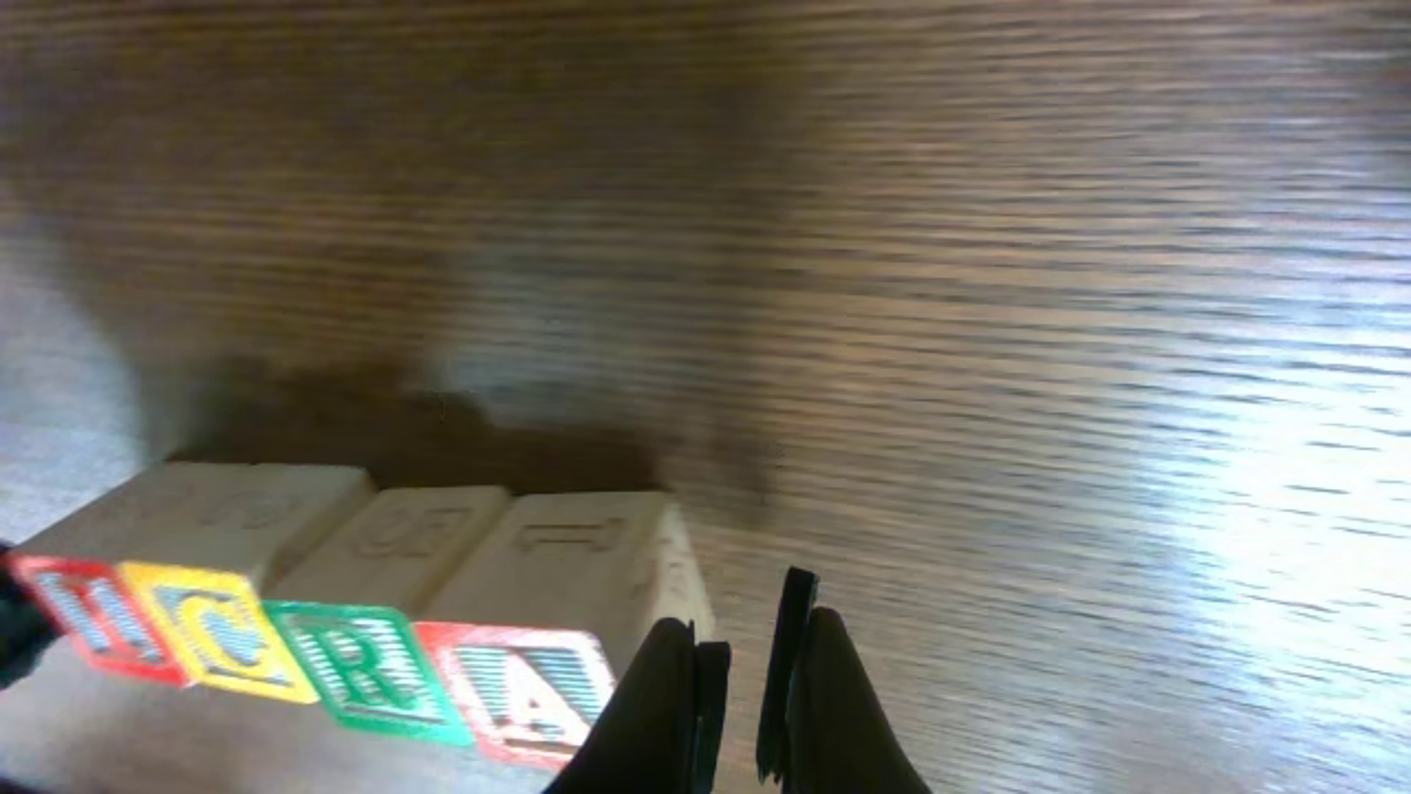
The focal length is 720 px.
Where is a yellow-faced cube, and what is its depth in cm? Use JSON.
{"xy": [199, 574], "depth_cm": 11.3}
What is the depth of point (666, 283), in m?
0.097
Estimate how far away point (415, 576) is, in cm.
10.7
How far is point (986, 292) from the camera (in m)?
0.085
